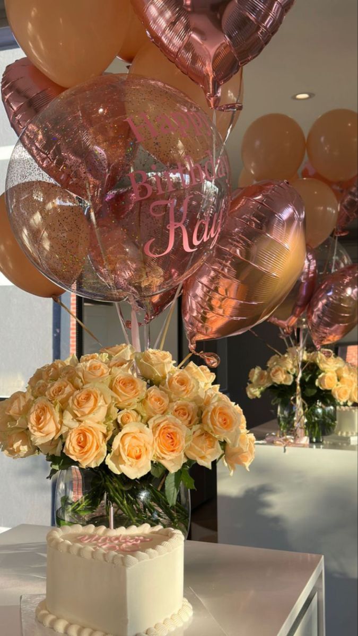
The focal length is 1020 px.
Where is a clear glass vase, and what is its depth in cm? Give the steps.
Location: (123, 498)
Opposite edges: (55, 493), (189, 509)
Size in the image = sqrt((189 - 55)^2 + (509 - 493)^2) = 135 px
Physical size: about 20.0 cm
Depth = focal length * physical size / size in the image = 1020 * 20.0 / 135 = 151.1 cm
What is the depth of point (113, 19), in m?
1.649
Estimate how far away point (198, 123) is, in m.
1.487
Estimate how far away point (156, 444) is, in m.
1.430
